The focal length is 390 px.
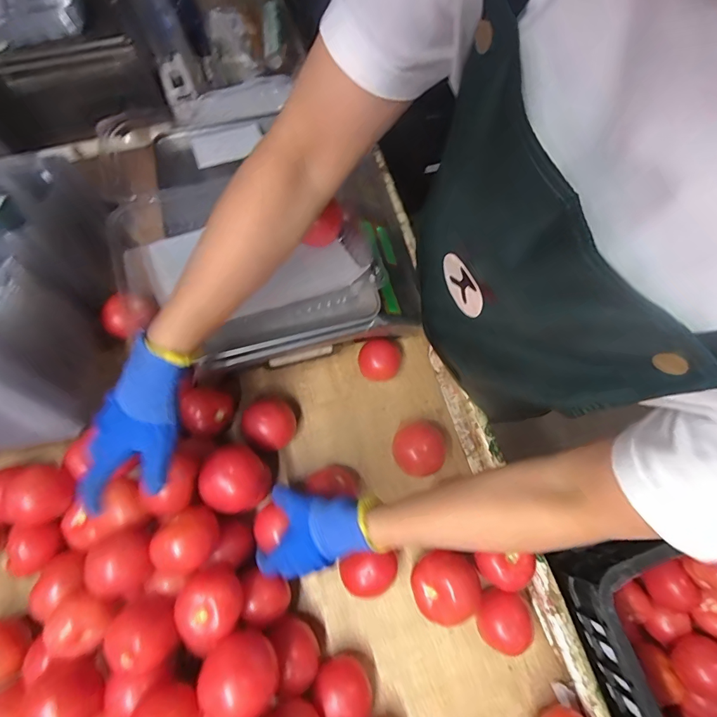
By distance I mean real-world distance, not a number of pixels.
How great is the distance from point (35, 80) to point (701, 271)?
0.973 meters

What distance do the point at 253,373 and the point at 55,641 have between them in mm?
339

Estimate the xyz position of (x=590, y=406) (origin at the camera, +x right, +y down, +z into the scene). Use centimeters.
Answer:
(16.3, 3.3, 27.5)

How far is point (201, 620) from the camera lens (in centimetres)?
39.5

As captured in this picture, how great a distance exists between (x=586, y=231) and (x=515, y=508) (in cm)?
23.4

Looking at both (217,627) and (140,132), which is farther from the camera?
(140,132)

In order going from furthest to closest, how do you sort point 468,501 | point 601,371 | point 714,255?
point 468,501 > point 601,371 > point 714,255

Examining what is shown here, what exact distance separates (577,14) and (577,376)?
0.200 metres

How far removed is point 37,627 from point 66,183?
53.2 centimetres

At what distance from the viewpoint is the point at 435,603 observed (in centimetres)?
44.6

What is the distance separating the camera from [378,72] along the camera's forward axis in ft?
0.760

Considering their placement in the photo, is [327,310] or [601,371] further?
[327,310]

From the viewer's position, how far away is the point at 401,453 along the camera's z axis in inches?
19.80

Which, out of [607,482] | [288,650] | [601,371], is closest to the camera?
[601,371]

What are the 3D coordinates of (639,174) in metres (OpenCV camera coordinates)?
(0.127, -0.083, 0.173)

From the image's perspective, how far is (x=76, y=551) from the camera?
45.8 centimetres

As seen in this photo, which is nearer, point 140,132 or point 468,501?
point 468,501

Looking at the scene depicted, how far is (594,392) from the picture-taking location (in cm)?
26.3

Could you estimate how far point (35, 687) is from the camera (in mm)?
381

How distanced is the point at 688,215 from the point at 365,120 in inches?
8.63

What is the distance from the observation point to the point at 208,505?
1.410 feet

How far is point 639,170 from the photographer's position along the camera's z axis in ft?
0.564

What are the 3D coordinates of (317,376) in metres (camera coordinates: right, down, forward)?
(-0.060, 0.025, 0.572)
